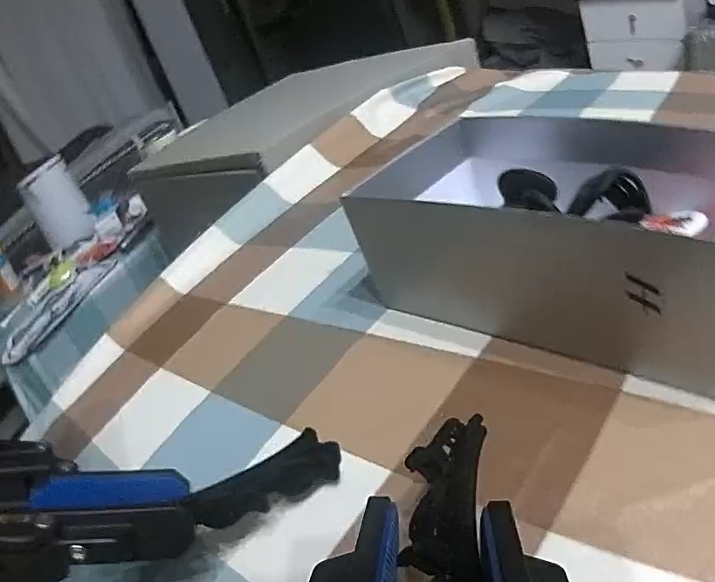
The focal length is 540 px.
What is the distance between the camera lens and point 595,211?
0.214 m

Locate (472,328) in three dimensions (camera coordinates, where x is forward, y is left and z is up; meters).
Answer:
(0.234, -0.051, -0.016)

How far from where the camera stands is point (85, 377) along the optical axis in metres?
0.353

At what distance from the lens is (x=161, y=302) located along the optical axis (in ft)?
1.296

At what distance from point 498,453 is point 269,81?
8.959ft

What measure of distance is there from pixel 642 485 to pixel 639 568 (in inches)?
1.16

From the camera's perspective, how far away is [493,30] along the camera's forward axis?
1834mm

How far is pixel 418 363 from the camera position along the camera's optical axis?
0.756ft

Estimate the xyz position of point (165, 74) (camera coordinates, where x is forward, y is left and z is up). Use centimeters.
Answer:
(299.1, 120.6, 134.9)

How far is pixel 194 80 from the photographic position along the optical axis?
2.903 metres

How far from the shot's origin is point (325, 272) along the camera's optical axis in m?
0.333

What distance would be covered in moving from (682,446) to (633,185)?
0.106 m

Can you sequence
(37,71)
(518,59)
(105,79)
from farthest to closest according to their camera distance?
(105,79) > (37,71) > (518,59)

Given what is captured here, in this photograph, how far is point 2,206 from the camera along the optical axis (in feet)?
4.885

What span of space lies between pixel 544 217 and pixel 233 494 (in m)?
0.141

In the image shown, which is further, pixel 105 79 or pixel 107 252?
pixel 105 79

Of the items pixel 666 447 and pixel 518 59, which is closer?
pixel 666 447

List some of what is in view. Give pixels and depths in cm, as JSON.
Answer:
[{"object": "cluttered side table", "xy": [51, 275], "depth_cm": 96.9}, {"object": "open silver box", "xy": [567, 287], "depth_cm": 17.9}]
